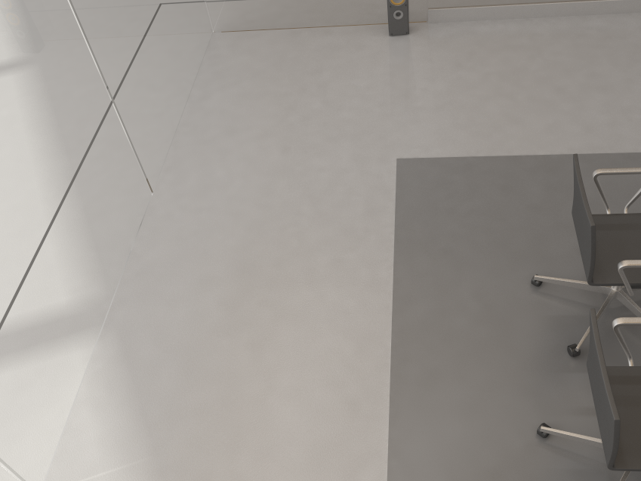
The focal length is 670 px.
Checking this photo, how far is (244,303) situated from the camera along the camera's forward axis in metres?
3.54

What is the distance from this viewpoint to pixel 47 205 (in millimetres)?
3052

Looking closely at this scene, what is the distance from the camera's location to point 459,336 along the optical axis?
324cm

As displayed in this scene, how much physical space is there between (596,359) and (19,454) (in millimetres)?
2315

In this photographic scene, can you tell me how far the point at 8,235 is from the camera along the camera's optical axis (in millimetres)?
2768

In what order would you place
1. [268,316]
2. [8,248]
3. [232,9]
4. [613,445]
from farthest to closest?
[232,9] > [268,316] > [8,248] > [613,445]

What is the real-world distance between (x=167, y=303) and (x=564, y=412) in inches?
80.6

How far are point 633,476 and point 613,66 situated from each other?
291cm

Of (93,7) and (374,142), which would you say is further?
(374,142)

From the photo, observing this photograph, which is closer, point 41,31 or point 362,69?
point 41,31

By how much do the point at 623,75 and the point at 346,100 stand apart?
187 cm

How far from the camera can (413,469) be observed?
2.83m

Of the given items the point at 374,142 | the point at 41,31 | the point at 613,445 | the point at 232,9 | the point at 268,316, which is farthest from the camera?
the point at 232,9

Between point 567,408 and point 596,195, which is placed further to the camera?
point 596,195

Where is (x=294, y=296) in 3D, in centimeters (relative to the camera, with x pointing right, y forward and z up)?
(-14, 353, -29)

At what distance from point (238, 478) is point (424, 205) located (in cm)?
182

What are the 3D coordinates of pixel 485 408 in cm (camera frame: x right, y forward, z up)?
(73, 297, -75)

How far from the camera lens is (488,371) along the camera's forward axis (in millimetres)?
3091

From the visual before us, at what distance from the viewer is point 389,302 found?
3.43m

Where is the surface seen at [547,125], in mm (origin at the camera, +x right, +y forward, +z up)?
(1437, 4181, 726)

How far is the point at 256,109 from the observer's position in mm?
4661

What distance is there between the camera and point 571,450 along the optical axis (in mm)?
2799

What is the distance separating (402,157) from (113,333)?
198cm
